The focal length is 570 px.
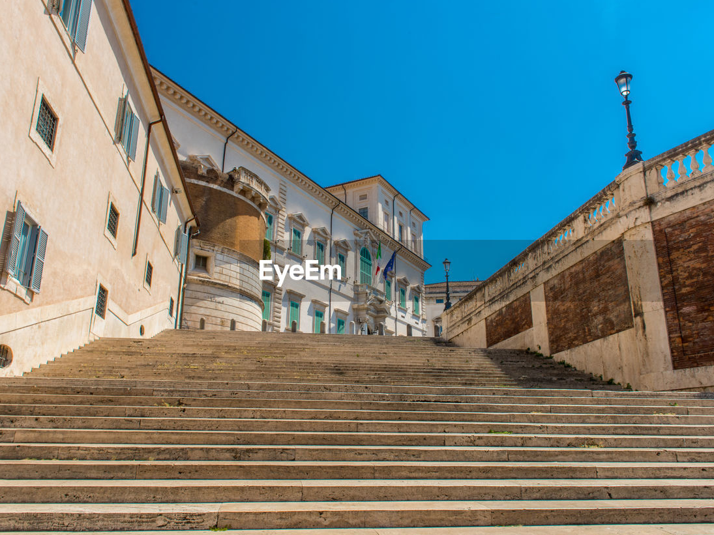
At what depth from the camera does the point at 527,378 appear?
12.2 m

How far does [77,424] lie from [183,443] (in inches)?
48.4

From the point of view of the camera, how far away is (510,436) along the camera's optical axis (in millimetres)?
6448

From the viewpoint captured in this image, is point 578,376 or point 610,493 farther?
point 578,376

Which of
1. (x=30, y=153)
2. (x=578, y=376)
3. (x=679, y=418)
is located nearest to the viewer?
(x=679, y=418)

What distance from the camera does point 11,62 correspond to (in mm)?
9043

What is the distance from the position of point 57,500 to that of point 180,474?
993 millimetres

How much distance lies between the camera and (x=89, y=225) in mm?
12804

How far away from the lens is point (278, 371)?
11222 millimetres

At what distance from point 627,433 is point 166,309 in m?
18.1

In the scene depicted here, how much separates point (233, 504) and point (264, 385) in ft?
12.7

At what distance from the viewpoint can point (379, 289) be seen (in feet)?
146

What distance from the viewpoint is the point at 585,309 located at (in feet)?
46.5

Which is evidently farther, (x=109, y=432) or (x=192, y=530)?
(x=109, y=432)

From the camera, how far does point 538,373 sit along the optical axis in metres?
13.1

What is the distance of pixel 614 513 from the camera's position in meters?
4.70

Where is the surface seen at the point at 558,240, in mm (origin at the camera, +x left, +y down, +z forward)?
(-5690, -753, 16040)

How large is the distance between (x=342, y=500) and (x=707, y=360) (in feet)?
29.6

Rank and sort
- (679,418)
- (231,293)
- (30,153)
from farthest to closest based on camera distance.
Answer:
(231,293) → (30,153) → (679,418)

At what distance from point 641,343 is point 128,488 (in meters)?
10.7

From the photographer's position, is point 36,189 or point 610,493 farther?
point 36,189

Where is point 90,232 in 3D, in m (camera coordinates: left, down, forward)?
(6.00, -0.78, 12.95)

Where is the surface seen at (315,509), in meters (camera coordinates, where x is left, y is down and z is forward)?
(0.33, 1.89, 4.45)
